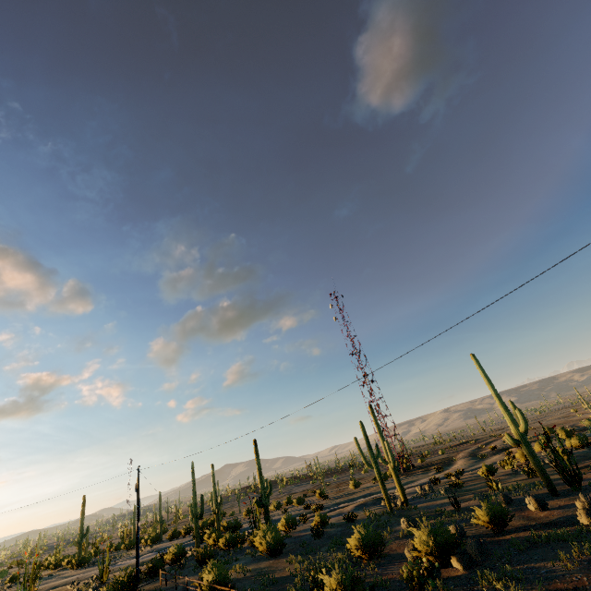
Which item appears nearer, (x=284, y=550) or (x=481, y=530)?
(x=481, y=530)

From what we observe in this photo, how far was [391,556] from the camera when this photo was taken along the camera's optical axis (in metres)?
17.0

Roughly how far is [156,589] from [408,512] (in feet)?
70.9

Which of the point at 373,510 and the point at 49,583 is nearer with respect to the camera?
the point at 373,510

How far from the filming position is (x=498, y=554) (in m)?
12.9

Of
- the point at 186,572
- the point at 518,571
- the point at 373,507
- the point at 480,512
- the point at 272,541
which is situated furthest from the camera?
the point at 373,507

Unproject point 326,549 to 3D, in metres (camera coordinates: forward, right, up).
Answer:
(21.06, 2.20, -18.13)

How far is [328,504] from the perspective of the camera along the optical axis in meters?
47.9

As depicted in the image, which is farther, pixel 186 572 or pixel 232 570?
pixel 186 572

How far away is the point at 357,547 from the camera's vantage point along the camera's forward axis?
1748 cm

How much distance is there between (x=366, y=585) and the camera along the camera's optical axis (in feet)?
45.2

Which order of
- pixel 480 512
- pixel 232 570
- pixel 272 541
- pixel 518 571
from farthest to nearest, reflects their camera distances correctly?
pixel 272 541, pixel 232 570, pixel 480 512, pixel 518 571

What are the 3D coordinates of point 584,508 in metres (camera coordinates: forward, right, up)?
(15.48, 15.11, -11.15)

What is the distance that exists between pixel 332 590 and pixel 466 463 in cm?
6272

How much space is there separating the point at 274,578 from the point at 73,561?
5638cm

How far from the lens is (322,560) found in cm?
1948

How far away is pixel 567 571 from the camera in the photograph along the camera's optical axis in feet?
34.2

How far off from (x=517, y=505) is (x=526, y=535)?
7.25 metres

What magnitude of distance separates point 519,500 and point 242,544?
2559 cm

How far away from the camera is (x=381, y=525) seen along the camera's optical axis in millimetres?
23875

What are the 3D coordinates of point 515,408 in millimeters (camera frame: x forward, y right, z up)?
(23516, 17526, -9002)

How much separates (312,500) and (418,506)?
44154 millimetres

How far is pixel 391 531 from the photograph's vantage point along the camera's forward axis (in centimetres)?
2194
